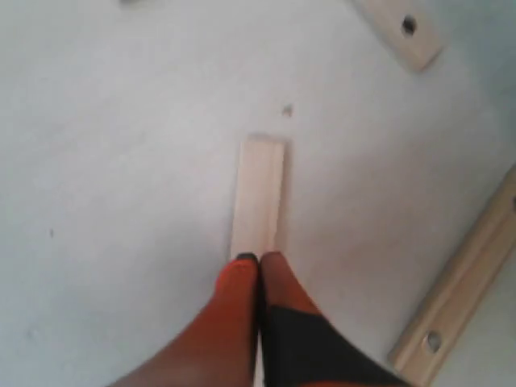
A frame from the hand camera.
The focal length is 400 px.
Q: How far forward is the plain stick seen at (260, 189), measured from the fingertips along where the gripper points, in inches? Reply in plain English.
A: Measured along the approach axis, the fingertips are short of the plain stick seen at (260, 189) by 2 inches.
